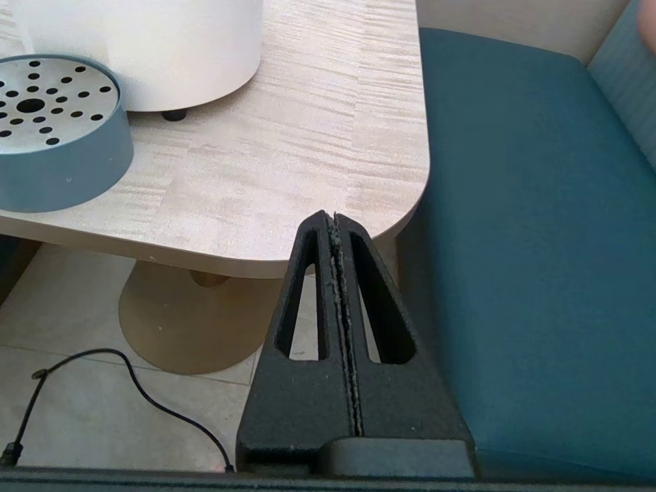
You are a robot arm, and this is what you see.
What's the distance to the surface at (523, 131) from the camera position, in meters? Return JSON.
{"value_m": 0.861}
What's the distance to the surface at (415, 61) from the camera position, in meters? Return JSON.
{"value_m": 0.427}
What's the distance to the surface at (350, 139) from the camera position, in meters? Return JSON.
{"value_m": 0.342}
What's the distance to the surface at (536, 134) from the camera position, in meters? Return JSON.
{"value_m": 0.857}
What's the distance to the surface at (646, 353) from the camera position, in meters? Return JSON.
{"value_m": 0.582}
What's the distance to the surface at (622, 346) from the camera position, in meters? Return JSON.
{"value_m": 0.584}
